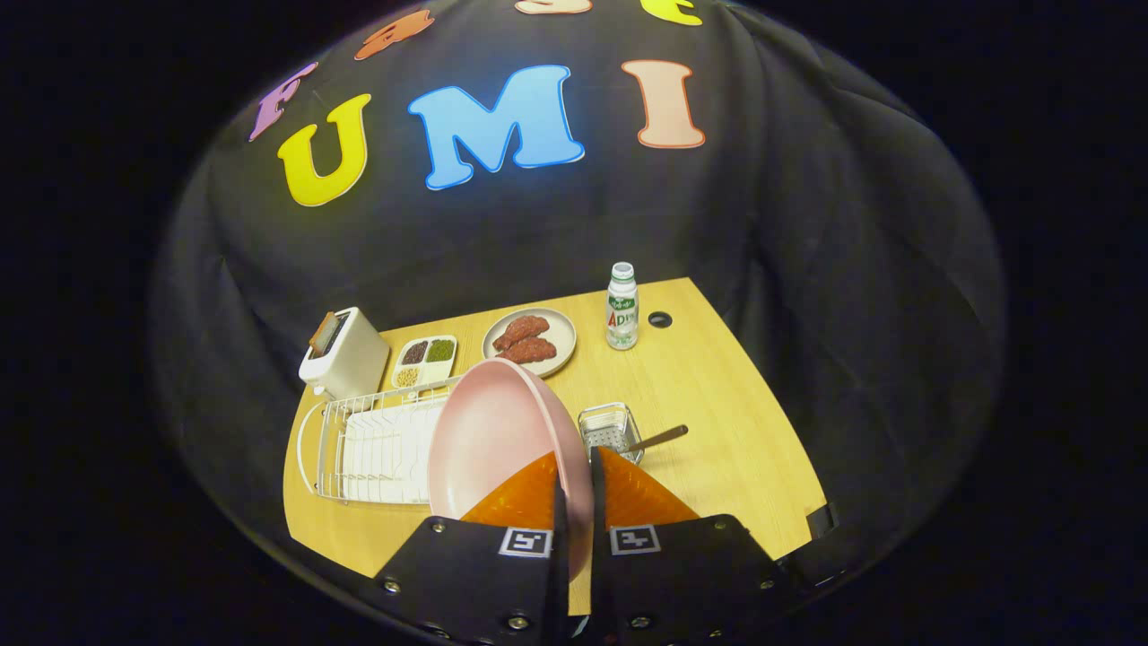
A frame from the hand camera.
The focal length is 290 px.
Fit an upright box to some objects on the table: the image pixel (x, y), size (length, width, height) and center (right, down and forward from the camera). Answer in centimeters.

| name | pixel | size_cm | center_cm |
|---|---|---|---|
| white plate | [561, 333] | [18.8, 18.4, 3.3] | [-8.8, 5.0, 61.5] |

